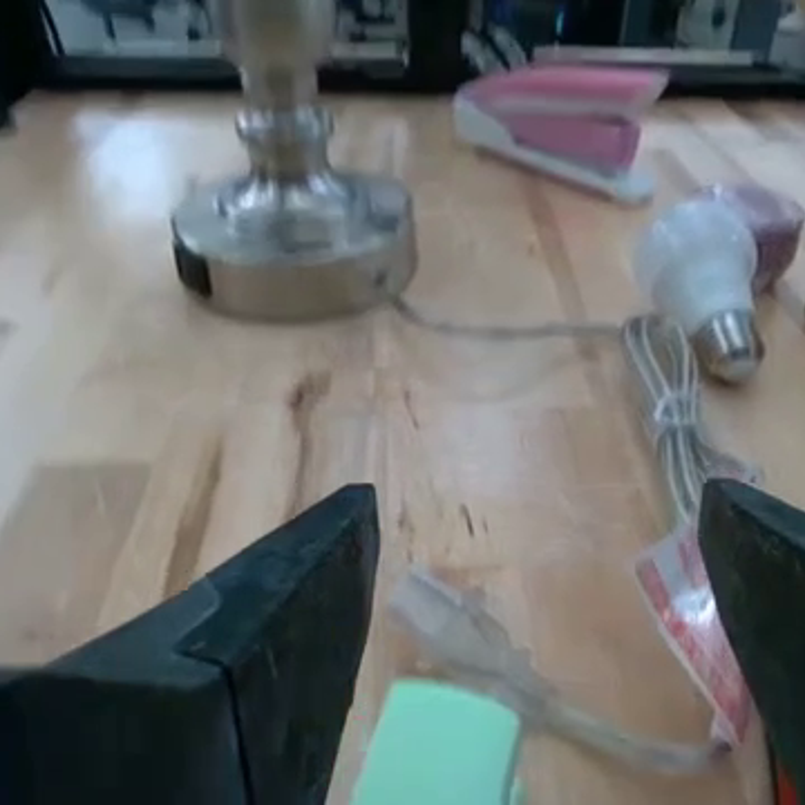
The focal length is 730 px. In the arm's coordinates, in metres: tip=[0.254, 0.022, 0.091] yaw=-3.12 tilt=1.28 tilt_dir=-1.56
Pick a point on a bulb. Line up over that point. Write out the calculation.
Bulb: pixel (694, 256)
Spot straight below the gripper: (505, 781)
Offset right in the picture ≈ 0.092 m
Offset up in the picture ≈ 0.225 m
Picture right, in the arm's axes = (cos(yaw), sin(yaw)) = (cos(-3.12), sin(-3.12)) = (-1.000, -0.022)
Picture up, in the arm's axes = (-sin(yaw), cos(yaw)) = (0.022, -1.000)
Move = offset right * picture right + offset up * picture up = 0.092 * (-1.000, -0.022) + 0.225 * (0.022, -1.000) = (-0.087, -0.227) m
Goal = tip + move = (0.254, 0.022) + (-0.087, -0.227) = (0.167, -0.205) m
Distance to move = sqrt((-0.087)^2 + (-0.227)^2) = 0.243 m
Already lined up (within 0.02 m)? 0.243 >= 0.02, so no
